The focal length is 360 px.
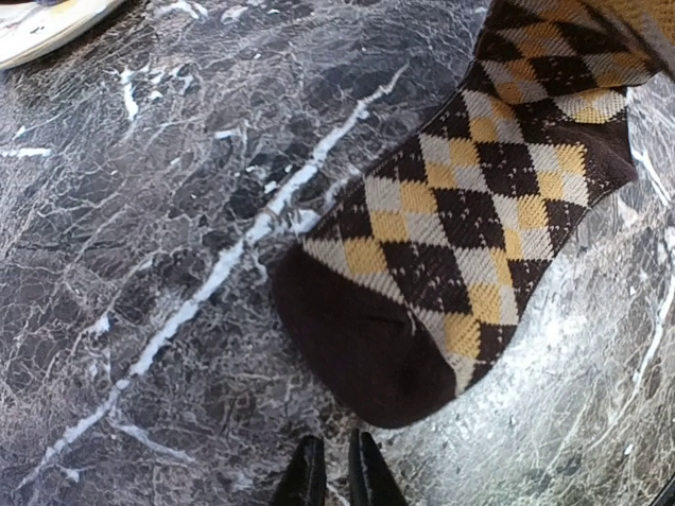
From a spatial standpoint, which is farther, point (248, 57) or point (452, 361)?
point (248, 57)

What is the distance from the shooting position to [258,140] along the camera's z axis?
0.142 metres

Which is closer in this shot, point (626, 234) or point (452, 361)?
point (452, 361)

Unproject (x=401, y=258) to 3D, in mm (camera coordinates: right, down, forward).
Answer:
(21, 2, 120)

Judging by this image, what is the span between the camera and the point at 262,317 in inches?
4.92

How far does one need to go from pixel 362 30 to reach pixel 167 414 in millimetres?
190

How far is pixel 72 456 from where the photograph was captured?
0.361ft

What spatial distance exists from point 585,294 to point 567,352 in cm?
2.5

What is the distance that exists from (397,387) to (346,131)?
0.099 meters

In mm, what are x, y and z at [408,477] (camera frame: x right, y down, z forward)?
(25, 79, 110)

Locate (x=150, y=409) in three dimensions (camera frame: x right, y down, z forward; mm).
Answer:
(-71, 59, 116)

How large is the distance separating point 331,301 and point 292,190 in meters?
0.046

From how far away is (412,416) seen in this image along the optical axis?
0.353 feet

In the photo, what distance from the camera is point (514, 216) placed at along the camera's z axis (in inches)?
4.74

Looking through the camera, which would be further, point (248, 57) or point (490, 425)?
point (248, 57)

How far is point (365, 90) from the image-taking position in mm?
147

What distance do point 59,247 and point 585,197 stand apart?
0.224 meters

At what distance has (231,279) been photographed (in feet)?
0.420

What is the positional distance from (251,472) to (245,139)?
12.9 centimetres

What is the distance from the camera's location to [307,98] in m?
0.146

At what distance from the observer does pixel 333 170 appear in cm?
13.8
